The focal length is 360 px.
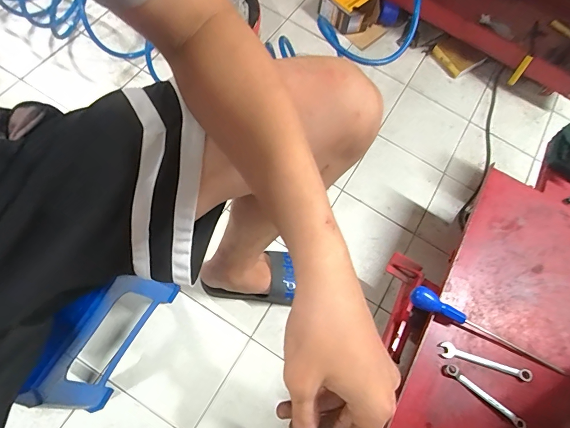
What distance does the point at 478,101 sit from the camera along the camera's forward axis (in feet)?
3.124

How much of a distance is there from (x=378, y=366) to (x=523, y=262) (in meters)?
0.545

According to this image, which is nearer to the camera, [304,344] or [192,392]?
[304,344]

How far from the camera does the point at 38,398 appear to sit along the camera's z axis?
46.9 cm

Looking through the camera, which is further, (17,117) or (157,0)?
(17,117)

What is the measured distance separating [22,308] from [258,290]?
39.2cm

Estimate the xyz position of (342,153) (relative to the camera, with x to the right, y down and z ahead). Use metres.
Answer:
(0.060, -0.063, 0.373)

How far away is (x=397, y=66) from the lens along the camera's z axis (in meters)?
1.004

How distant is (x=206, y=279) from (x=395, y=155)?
0.550 meters

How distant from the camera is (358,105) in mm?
331

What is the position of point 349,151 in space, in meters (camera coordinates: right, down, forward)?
(0.066, -0.065, 0.370)

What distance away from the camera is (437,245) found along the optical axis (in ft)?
2.655

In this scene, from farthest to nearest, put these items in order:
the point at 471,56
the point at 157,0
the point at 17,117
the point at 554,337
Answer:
1. the point at 471,56
2. the point at 554,337
3. the point at 17,117
4. the point at 157,0

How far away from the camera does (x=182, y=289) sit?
2.401ft

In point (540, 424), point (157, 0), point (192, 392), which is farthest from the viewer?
point (192, 392)

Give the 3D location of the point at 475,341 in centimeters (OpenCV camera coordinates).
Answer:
(30.8, 20.6, 57.8)

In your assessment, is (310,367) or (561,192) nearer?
(310,367)

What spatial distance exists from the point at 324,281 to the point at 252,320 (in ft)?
1.786

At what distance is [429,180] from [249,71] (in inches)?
27.83

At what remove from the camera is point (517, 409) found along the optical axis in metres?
0.538

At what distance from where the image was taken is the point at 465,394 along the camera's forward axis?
54.6 centimetres

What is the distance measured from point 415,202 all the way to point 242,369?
0.538 meters

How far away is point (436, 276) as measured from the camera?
79.9 centimetres
